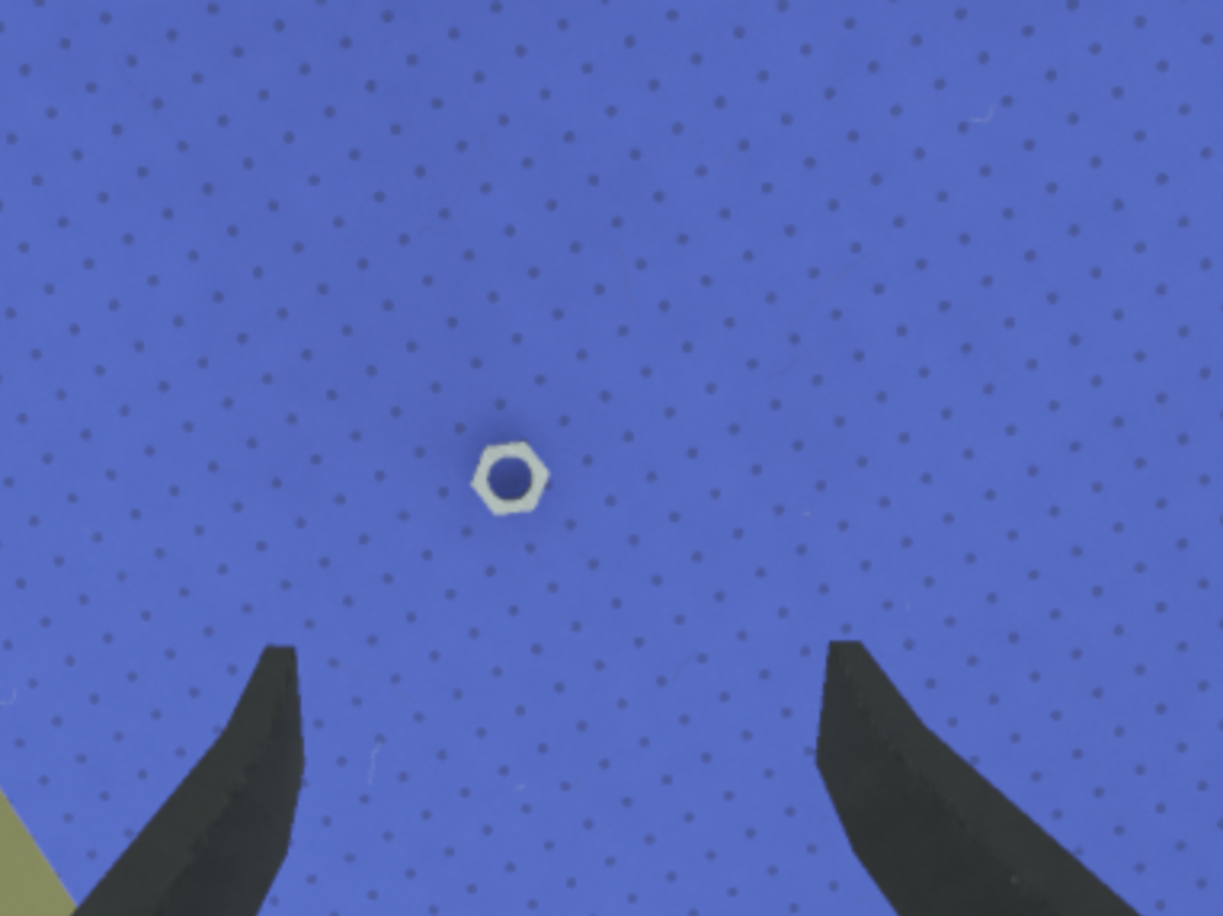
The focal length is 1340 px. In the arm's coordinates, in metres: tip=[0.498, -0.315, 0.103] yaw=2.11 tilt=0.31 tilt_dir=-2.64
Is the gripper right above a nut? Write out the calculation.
Nut: pixel (520, 501)
Where the gripper would land: (520, 587)
Error right in the image ~ 0.000 m
Error up in the image ~ 0.017 m
Image right, in the arm's axes = (cos(yaw), sin(yaw)) = (cos(2.11), sin(2.11)) = (-0.513, 0.858)
Image up, in the arm's axes = (-sin(yaw), cos(yaw)) = (-0.858, -0.513)
Move = error right * image right + error up * image up = 0.000 * (-0.513, 0.858) + 0.017 * (-0.858, -0.513) = (-0.015, -0.009) m
Goal = tip + move = (0.498, -0.315) + (-0.015, -0.009) = (0.483, -0.324) m
Length of the move = sqrt((-0.015)**2 + (-0.009)**2) = 0.017 m
Lined up (within 0.02 m)? 0.017 < 0.02, so yes
